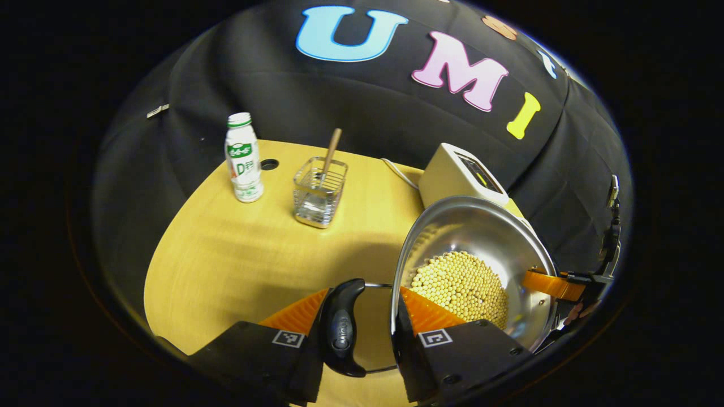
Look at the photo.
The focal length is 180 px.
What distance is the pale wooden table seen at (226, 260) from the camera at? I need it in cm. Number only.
22.5
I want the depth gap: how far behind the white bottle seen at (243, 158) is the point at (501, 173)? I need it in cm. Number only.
51.0
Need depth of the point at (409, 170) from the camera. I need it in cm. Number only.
57.8
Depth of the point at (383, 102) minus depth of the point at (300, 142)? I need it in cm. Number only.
-7.8
